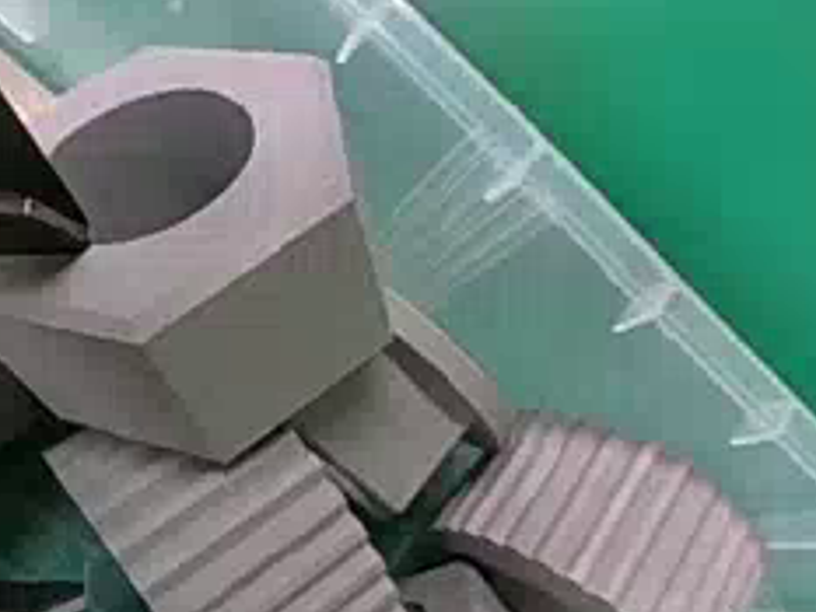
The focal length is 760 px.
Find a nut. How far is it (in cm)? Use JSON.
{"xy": [267, 326], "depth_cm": 15.7}
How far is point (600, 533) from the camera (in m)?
0.213
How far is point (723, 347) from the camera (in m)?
0.194
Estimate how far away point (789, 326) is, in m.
0.403
